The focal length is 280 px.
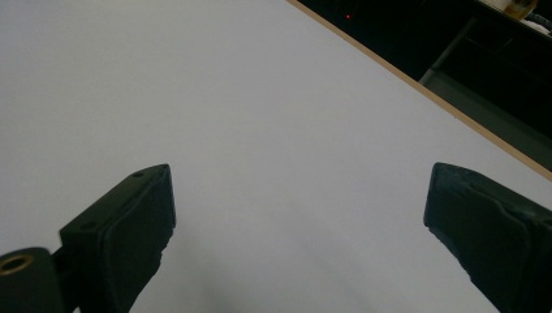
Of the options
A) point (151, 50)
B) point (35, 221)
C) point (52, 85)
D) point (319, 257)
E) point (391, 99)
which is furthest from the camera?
point (391, 99)

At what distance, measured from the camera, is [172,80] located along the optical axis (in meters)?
0.228

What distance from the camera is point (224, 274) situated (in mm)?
137

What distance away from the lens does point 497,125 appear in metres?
1.433

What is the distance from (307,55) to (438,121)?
0.184 meters

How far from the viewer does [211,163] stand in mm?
182

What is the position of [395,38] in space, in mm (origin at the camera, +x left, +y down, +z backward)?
(-713, -704, -1664)

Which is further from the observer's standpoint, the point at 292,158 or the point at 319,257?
the point at 292,158

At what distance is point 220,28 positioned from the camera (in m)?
0.325

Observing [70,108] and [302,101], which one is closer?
[70,108]

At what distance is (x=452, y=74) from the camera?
1493mm

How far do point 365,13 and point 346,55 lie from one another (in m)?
1.674

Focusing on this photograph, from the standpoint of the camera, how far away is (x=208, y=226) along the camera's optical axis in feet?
0.497

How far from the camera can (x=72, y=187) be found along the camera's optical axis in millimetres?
141

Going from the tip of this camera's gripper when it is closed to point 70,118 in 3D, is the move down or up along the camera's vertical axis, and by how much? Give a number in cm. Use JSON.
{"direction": "up", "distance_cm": 3.2}

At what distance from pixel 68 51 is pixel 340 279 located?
0.809 ft

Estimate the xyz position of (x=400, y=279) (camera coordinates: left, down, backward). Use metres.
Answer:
(-0.076, 0.074, -0.170)

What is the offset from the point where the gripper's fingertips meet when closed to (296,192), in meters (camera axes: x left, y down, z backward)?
(-0.005, 0.015, -0.077)

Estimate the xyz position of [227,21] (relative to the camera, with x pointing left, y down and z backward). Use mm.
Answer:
(58, -166, -344)

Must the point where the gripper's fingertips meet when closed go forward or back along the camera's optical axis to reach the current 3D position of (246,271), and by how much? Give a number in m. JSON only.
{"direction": "forward", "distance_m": 0.029}

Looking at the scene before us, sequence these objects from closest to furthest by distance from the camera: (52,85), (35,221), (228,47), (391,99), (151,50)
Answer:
(35,221)
(52,85)
(151,50)
(228,47)
(391,99)

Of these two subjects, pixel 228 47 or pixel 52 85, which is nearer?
pixel 52 85

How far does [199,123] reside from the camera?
20.5cm

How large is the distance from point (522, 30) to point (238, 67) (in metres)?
1.138

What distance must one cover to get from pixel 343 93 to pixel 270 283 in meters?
0.236

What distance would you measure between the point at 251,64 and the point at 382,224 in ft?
0.649

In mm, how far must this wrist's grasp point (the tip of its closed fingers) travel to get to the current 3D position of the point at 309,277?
68
